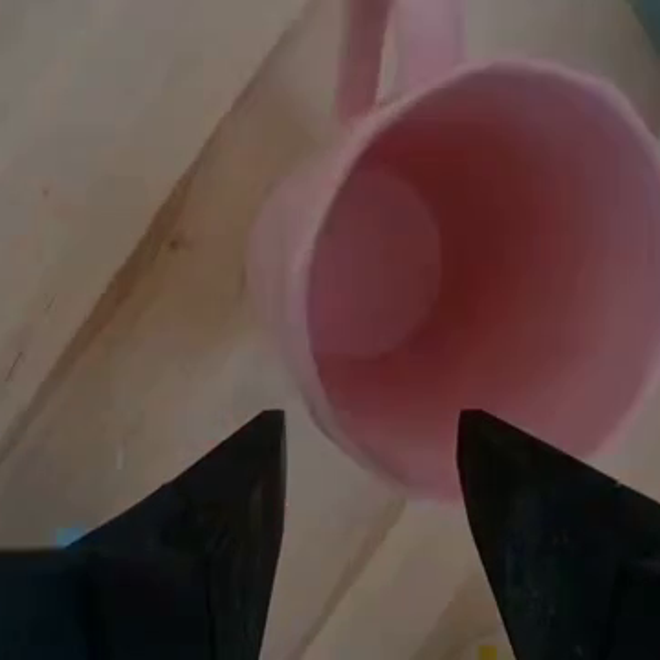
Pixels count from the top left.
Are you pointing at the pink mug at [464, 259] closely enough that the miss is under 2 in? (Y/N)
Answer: Y
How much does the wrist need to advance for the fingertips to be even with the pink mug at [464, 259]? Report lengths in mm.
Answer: Approx. 96 mm
